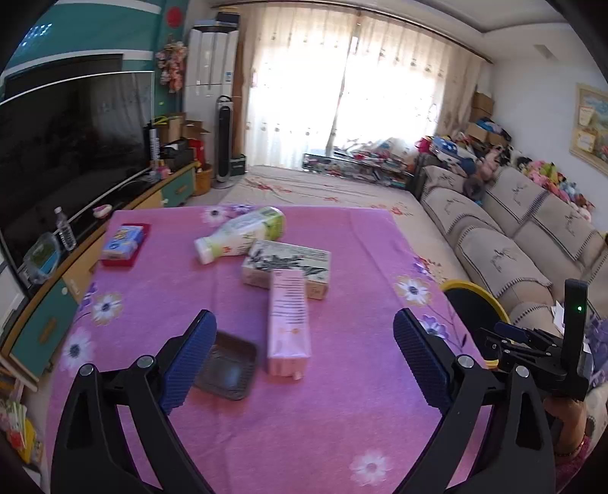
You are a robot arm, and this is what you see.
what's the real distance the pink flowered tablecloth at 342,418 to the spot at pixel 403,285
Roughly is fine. Approximately 24 cm
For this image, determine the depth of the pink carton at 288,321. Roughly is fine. Approximately 23 cm
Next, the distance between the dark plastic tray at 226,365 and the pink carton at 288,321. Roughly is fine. Approximately 9 cm
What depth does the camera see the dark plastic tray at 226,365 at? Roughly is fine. Approximately 22 cm
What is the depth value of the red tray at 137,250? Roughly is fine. Approximately 34 cm
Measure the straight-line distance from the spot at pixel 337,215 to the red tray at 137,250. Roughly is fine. Approximately 40 cm
